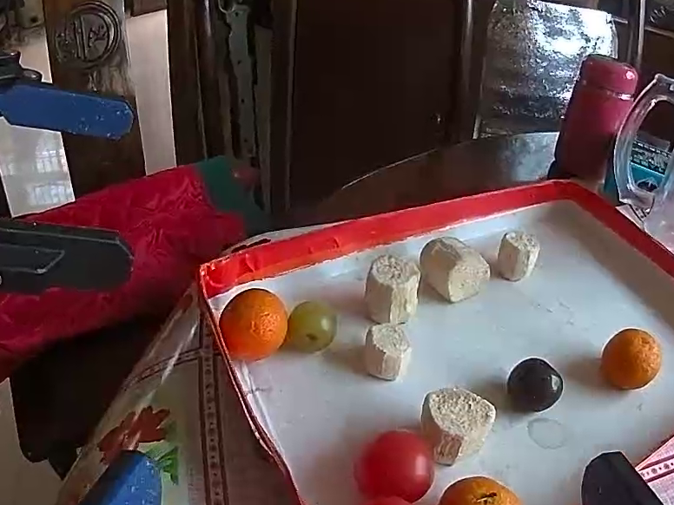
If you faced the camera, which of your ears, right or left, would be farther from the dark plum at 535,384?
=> right
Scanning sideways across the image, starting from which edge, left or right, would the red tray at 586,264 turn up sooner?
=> right
